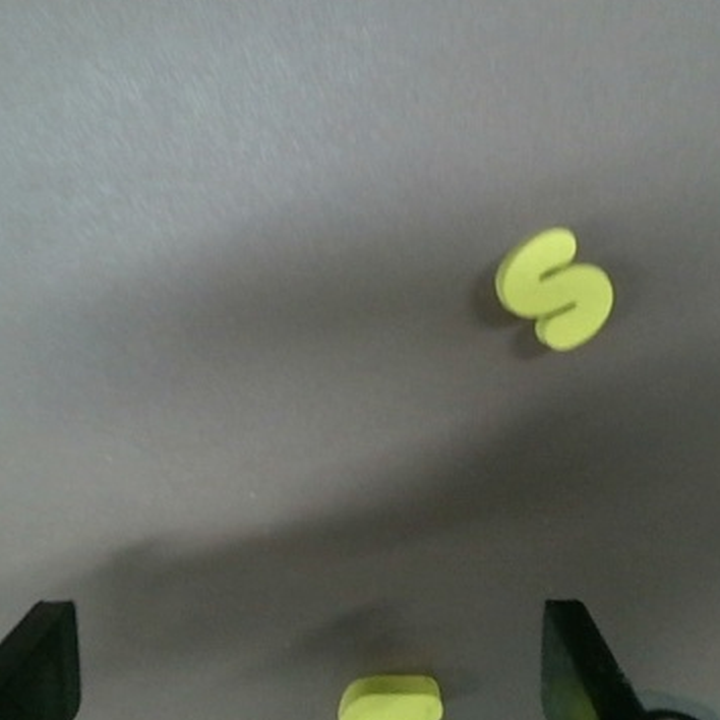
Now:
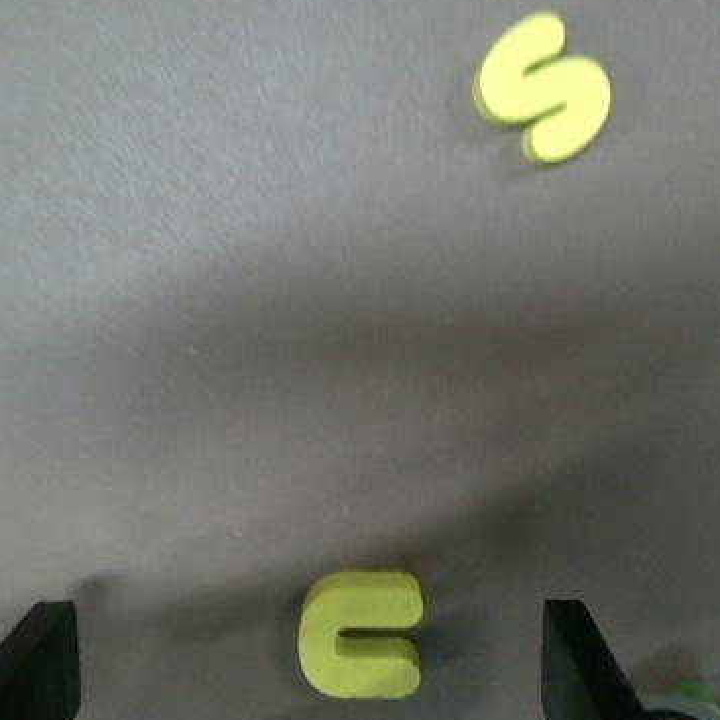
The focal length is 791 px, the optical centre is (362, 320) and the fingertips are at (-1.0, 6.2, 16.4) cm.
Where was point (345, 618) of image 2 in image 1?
[377, 719]
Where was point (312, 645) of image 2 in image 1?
out of view
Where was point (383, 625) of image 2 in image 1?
out of view
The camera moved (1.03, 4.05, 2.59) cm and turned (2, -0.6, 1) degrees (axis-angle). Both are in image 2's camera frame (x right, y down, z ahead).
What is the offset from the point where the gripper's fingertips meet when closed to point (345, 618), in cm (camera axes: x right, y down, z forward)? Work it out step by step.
Match in image 1: (377, 719)
Lens distortion: small
Without the rotation = (377, 719) rotated by (-2, 0.6, -1) degrees = (393, 754)
Shift in y = 754 − 618 = 136 px
Pixels from centre = 754 − 320 = 434 px
Depth = (focal length × move down − pixels from centre × move ahead) ÷ shift = (791 × 4.05 − 434 × 2.59) ÷ 136 = (3203.55 − 1124.06) ÷ 136 = 2079.49 ÷ 136 = 15.3 cm
Right of the camera = (x − centre x) × depth ÷ focal length = (345 − 362) × 15.3 ÷ 791 = -0.3 cm
Down from the camera = (y − centre y) × depth ÷ focal length = (618 − 320) × 15.3 ÷ 791 = 5.8 cm
From the fingertips = (right, down, depth) − fingertips = (-0.3, 5.8, 15.3) − (-1.0, 6.2, 16.4) = (0.7, -0.4, -1.1) cm
Between the fingers? yes
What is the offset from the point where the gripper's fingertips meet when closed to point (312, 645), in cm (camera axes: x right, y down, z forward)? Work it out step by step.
Match in image 1: out of view, so can't triangulate
Depth ≈ 15.2 cm
Right of the camera = (x − centre x) × depth ÷ focal length = (312 − 362) × 15.2 ÷ 791 = -1.0 cm
Down from the camera = (y − centre y) × depth ÷ focal length = (645 − 320) × 15.2 ÷ 791 = 6.2 cm
From the fingertips = (right, down, depth) − fingertips = (-1.0, 6.2, 15.2) − (-1.0, 6.2, 16.4) = (0.0, 0.0, -1.2) cm
Between the fingers? yes
